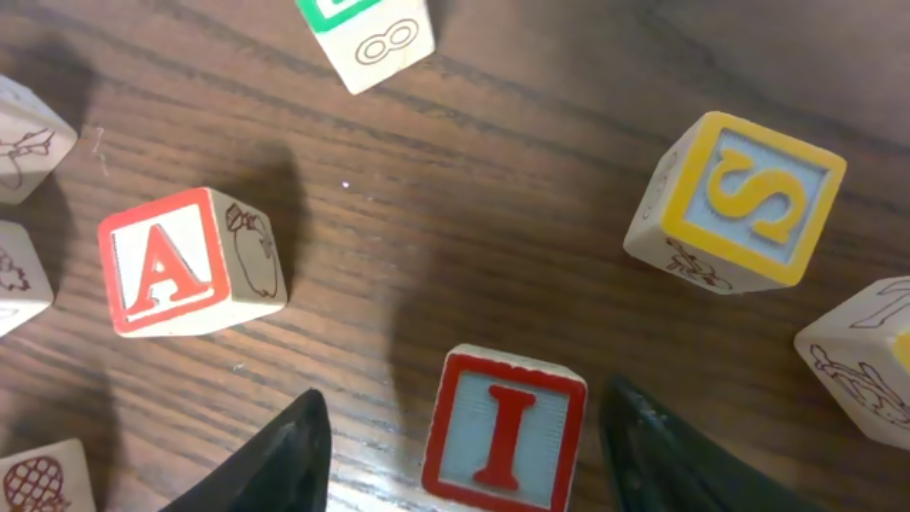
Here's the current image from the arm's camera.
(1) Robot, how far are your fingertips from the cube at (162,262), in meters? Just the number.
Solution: 0.075
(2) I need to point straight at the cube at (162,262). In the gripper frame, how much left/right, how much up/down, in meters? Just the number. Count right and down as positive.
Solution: (-0.066, -0.025)
